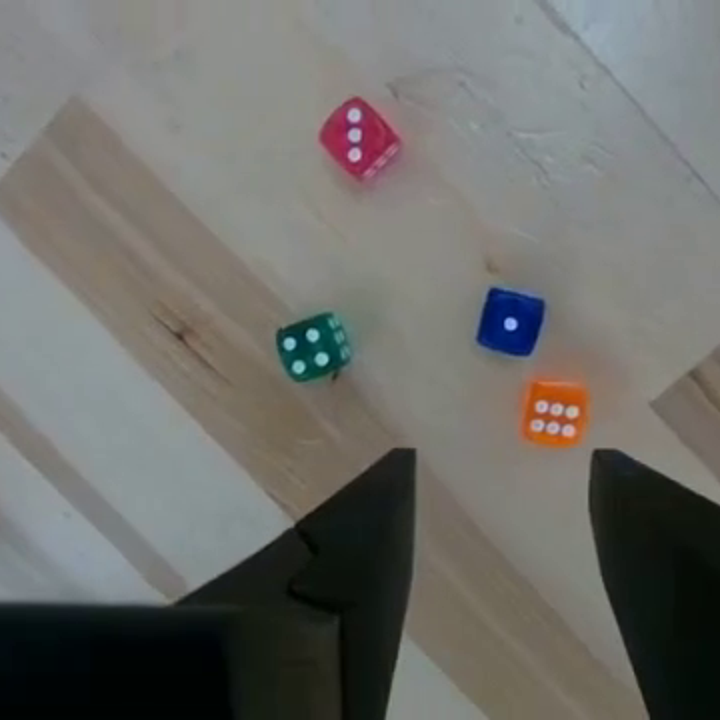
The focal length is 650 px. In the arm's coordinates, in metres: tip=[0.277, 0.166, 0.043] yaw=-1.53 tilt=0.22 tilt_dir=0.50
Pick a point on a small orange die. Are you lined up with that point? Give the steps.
Small orange die: at (555, 413)
Going straight down, the gripper lands at: (506, 399)
Offset right in the image ~ 0.011 m
Offset up in the image ~ 0.000 m
Image right, in the arm's axes = (cos(yaw), sin(yaw)) = (cos(-1.53), sin(-1.53)) = (0.041, -0.999)
Image up, in the arm's axes = (-sin(yaw), cos(yaw)) = (0.999, 0.041)
Move = offset right * image right + offset up * image up = 0.011 * (0.041, -0.999) + 0.000 * (0.999, 0.041) = (0.000, -0.011) m
Goal = tip + move = (0.277, 0.166) + (0.000, -0.011) = (0.277, 0.155) m
Length of the move = sqrt(0.000**2 + (-0.011)**2) = 0.011 m
Lined up (within 0.02 m)? 0.011 < 0.02, so yes
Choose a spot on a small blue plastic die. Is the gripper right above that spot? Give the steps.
Small blue plastic die: at (511, 321)
Going straight down, the gripper lands at: (506, 399)
Offset right in the image ~ 0.001 m
Offset up in the image ~ 0.021 m
Image right, in the arm's axes = (cos(yaw), sin(yaw)) = (cos(-1.53), sin(-1.53)) = (0.041, -0.999)
Image up, in the arm's axes = (-sin(yaw), cos(yaw)) = (0.999, 0.041)
Move = offset right * image right + offset up * image up = 0.001 * (0.041, -0.999) + 0.021 * (0.999, 0.041) = (0.021, 0.000) m
Goal = tip + move = (0.277, 0.166) + (0.021, 0.000) = (0.298, 0.166) m
Length of the move = sqrt(0.021**2 + 0.000**2) = 0.021 m
Lined up (within 0.02 m)? 0.021 >= 0.02, so no
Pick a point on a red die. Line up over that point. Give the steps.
Red die: at (359, 139)
Going straight down, the gripper lands at: (506, 399)
Offset right in the image ~ -0.034 m
Offset up in the image ~ 0.060 m
Image right, in the arm's axes = (cos(yaw), sin(yaw)) = (cos(-1.53), sin(-1.53)) = (0.041, -0.999)
Image up, in the arm's axes = (-sin(yaw), cos(yaw)) = (0.999, 0.041)
Move = offset right * image right + offset up * image up = -0.034 * (0.041, -0.999) + 0.060 * (0.999, 0.041) = (0.059, 0.036) m
Goal = tip + move = (0.277, 0.166) + (0.059, 0.036) = (0.336, 0.202) m
Length of the move = sqrt(0.059**2 + 0.036**2) = 0.069 m
Already lined up (within 0.02 m)? 0.069 >= 0.02, so no
